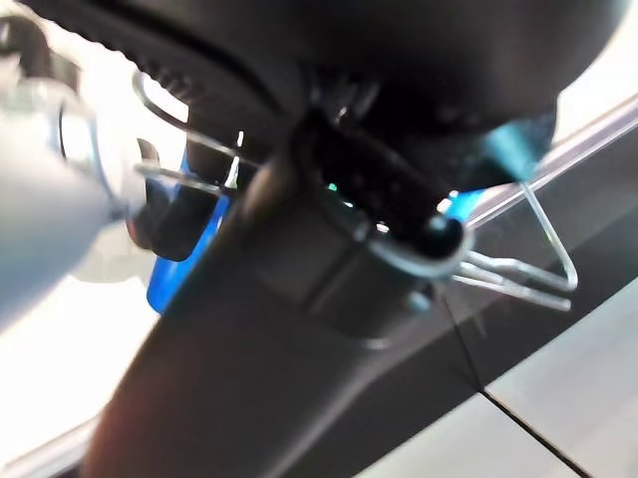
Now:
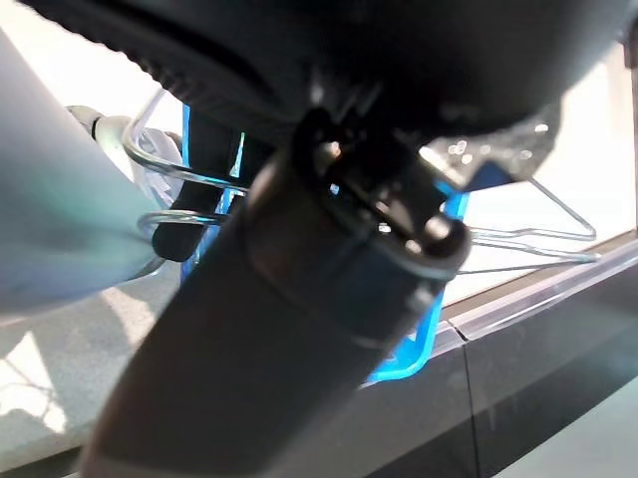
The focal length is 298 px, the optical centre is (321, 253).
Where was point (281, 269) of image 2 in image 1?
moved
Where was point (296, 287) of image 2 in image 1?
moved
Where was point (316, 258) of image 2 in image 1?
moved
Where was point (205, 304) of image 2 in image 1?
on the gripper
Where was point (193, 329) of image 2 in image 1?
on the gripper
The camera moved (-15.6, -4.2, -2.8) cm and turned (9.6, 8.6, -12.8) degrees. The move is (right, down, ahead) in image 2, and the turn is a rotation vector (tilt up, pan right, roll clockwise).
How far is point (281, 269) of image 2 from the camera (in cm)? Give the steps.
Same point in image 1: it moved, so can't triangulate
Depth by eye ≈ 4.9 cm
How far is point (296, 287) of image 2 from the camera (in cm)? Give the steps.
Same point in image 1: it moved, so can't triangulate
Depth by eye ≈ 4.9 cm
